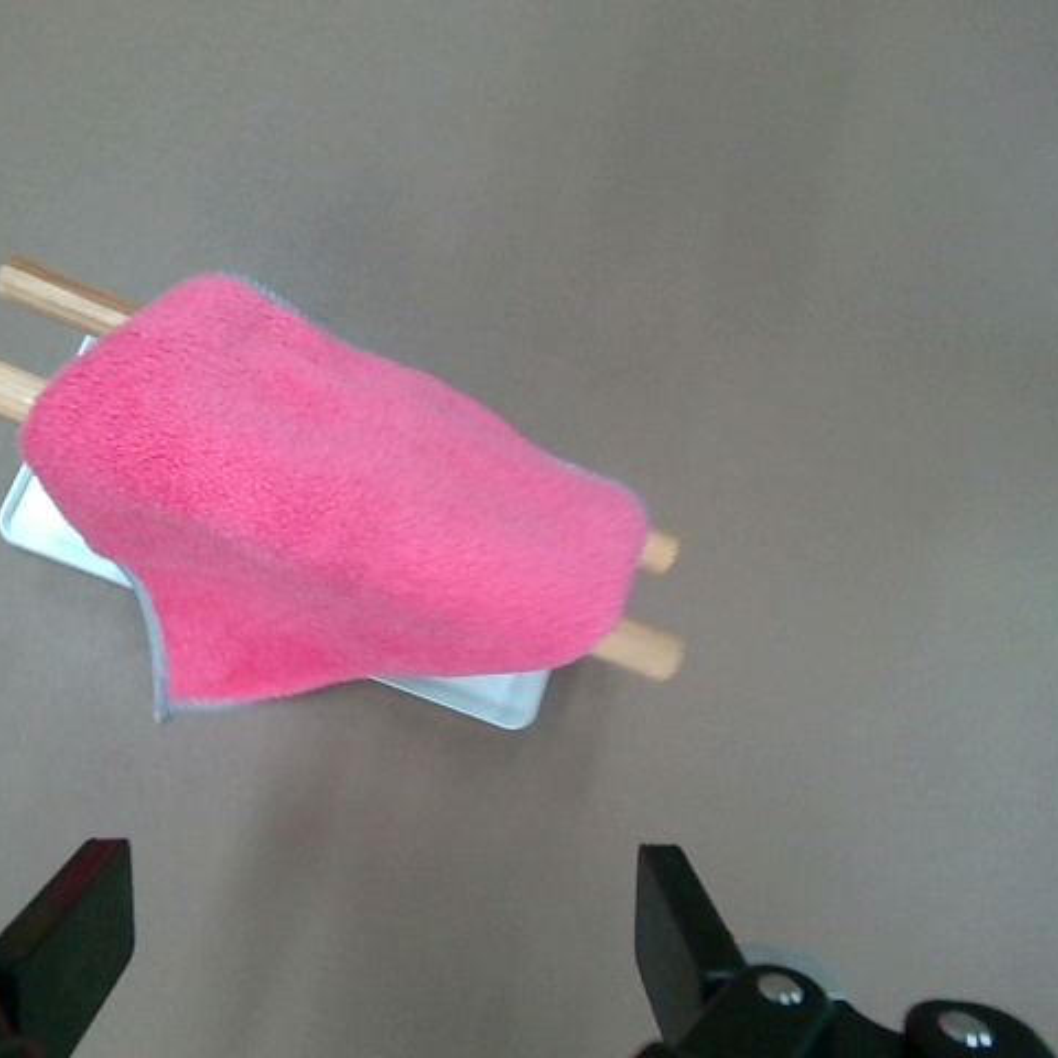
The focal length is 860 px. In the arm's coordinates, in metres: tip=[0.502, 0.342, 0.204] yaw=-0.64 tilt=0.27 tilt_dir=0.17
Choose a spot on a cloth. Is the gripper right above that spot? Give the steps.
Cloth: at (322, 519)
Spot straight below the gripper: (331, 736)
Gap right in the image ~ -0.008 m
Gap up in the image ~ 0.075 m
Image right, in the arm's axes = (cos(yaw), sin(yaw)) = (cos(-0.64), sin(-0.64)) = (0.802, -0.597)
Image up, in the arm's axes = (-sin(yaw), cos(yaw)) = (0.597, 0.802)
Move = gap right * image right + gap up * image up = -0.008 * (0.802, -0.597) + 0.075 * (0.597, 0.802) = (0.038, 0.065) m
Goal = tip + move = (0.502, 0.342) + (0.038, 0.065) = (0.540, 0.407) m
Length of the move = sqrt(0.038**2 + 0.065**2) = 0.075 m
Lined up (within 0.02 m)? 0.075 >= 0.02, so no
